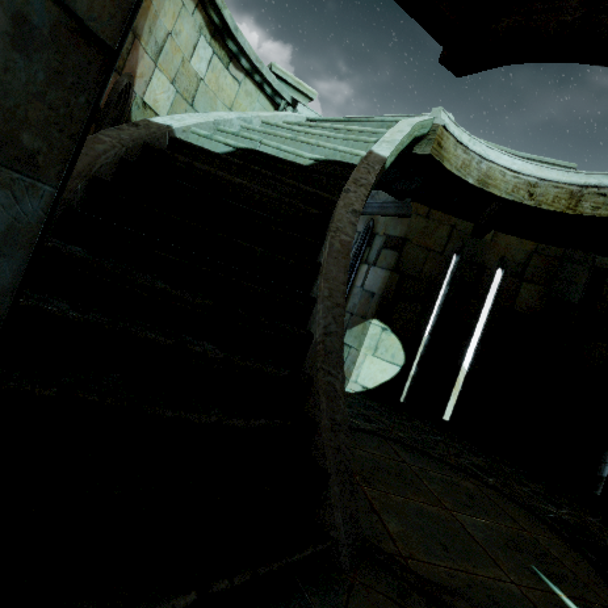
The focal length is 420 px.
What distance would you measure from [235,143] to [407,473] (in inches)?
171

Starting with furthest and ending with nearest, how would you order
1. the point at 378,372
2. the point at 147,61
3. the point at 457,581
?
the point at 378,372 → the point at 147,61 → the point at 457,581

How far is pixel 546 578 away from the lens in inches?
143

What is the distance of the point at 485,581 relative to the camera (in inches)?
126

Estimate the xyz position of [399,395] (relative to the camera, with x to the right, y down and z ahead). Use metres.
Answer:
(2.01, 1.87, 8.70)

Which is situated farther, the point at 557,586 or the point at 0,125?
the point at 557,586

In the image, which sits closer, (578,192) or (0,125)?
(0,125)

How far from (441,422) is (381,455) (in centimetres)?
365

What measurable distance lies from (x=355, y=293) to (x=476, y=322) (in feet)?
8.64

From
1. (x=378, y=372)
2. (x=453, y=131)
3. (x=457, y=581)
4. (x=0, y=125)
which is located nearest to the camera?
(x=0, y=125)

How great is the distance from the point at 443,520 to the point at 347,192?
3369 millimetres

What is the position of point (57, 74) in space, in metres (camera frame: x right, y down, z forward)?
(-0.53, -0.50, 0.91)

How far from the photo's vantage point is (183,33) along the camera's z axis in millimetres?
4808

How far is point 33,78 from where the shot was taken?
2.86 feet

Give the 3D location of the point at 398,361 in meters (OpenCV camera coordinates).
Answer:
(2.00, 1.18, 8.74)

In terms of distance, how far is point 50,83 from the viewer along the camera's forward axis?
35.8 inches

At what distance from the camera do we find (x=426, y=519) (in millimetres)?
3903

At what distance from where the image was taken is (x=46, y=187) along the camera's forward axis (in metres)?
1.00

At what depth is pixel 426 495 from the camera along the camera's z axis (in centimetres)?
448

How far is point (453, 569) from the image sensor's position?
3.21 meters

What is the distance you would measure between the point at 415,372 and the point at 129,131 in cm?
711

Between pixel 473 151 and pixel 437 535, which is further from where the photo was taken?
pixel 473 151

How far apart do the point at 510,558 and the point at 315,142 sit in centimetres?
491
